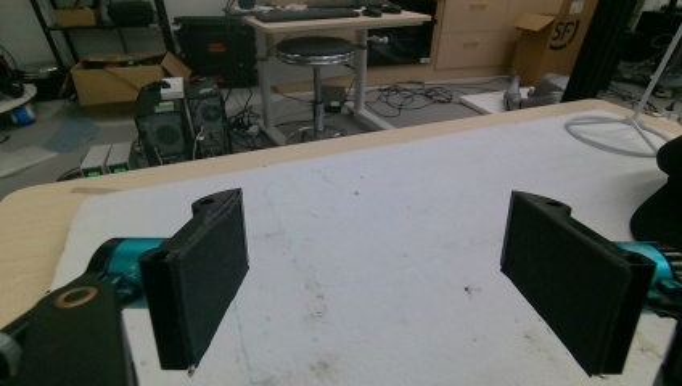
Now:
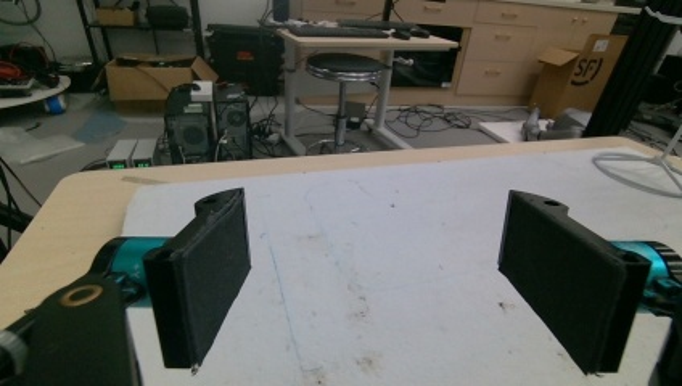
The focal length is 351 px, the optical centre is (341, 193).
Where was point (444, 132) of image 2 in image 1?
[426, 109]
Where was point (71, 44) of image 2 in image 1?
[32, 50]
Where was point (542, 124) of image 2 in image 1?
[524, 92]
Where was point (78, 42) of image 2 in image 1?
[39, 48]
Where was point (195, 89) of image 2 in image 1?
[164, 87]
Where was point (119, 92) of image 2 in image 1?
[89, 96]
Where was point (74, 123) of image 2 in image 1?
[45, 132]
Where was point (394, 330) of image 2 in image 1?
[353, 328]
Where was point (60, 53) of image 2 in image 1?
[22, 61]
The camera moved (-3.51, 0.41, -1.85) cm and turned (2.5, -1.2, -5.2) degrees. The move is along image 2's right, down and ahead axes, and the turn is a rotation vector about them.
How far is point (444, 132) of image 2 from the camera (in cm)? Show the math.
In image 1: (426, 109)
Lens distortion: small
With the camera's turn undone = (426, 109) rotated by (-2.5, 1.2, 5.2) degrees = (440, 133)
Shift in x = 440 − 444 = -4 px, too small to triangulate
Estimated depth ≈ 245.2 cm
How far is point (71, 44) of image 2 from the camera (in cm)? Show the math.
In image 1: (32, 50)
Lens distortion: small
With the camera's turn undone = (32, 50) rotated by (-2.5, 1.2, 5.2) degrees = (63, 44)
Shift in x = 63 − 71 = -8 px, too small to triangulate
Estimated depth ≈ 253.7 cm
